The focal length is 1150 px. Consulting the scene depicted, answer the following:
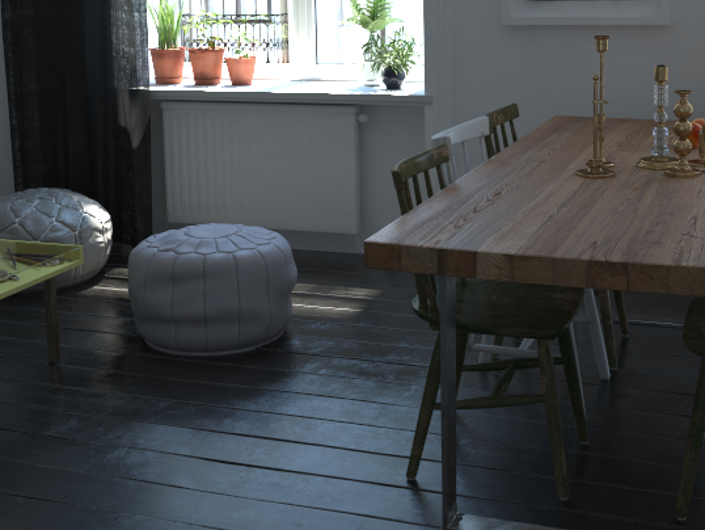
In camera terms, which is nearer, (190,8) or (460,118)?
(460,118)

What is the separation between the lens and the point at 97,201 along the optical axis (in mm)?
5543

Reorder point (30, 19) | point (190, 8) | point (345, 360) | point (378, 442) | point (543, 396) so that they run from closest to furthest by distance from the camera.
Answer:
point (543, 396), point (378, 442), point (345, 360), point (30, 19), point (190, 8)

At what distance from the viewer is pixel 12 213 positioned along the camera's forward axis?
4.84 meters

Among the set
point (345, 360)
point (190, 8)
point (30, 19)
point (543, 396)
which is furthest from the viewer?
point (190, 8)

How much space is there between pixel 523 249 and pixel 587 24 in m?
2.39

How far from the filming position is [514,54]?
482 cm

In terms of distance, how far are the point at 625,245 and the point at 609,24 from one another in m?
2.31

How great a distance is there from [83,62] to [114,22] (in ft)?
0.86

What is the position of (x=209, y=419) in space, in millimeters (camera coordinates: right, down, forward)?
(-428, 453, 3550)

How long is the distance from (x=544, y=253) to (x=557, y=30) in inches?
96.9

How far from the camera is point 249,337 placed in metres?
4.10

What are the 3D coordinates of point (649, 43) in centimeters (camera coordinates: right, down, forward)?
(121, -89, 461)

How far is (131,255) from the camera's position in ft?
13.8

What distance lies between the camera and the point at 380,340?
4.21 meters

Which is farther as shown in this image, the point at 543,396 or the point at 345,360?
the point at 345,360

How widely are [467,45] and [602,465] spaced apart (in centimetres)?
226

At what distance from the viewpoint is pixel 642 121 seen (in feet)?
14.6

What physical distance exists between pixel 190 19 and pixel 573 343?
2950 mm

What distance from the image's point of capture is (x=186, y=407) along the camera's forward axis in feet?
12.0

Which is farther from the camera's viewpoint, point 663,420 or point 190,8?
point 190,8

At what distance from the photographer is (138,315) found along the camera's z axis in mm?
4155

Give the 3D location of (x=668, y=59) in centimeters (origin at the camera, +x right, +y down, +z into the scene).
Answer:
(128, -83, 460)
